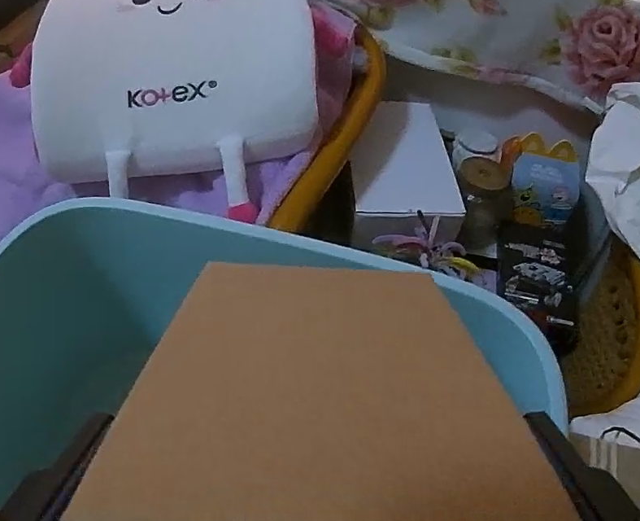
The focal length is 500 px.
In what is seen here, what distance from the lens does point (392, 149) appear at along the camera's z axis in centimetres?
72.6

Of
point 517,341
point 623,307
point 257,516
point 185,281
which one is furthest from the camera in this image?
point 623,307

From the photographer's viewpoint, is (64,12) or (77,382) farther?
(64,12)

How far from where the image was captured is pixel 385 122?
0.76 metres

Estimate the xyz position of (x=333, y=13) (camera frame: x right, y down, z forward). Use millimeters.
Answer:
(20, -364, 674)

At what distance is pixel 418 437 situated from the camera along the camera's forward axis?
0.09 m

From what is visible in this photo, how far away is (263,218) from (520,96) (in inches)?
21.87

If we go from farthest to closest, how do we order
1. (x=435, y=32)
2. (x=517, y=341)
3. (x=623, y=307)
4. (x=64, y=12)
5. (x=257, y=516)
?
(x=435, y=32) > (x=623, y=307) > (x=64, y=12) > (x=517, y=341) > (x=257, y=516)

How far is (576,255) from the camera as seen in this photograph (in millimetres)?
832

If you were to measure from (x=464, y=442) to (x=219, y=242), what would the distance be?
0.22 meters

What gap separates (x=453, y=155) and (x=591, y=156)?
28.5 cm

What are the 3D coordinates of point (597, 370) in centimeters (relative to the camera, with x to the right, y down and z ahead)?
(40.7, 15.9, 64.0)

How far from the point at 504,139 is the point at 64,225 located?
806 millimetres

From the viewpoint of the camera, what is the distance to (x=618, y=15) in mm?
634

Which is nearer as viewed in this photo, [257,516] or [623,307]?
[257,516]

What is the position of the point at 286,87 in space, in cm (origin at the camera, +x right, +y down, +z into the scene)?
(-3.9, -20.0, 55.5)

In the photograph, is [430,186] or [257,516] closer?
[257,516]

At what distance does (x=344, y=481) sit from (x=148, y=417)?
4.0cm

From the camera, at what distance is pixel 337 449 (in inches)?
3.28

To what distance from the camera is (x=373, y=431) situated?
8.9 cm

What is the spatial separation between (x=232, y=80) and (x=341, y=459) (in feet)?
1.79

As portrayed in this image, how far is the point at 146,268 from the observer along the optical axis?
318 mm

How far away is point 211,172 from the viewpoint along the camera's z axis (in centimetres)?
60.0
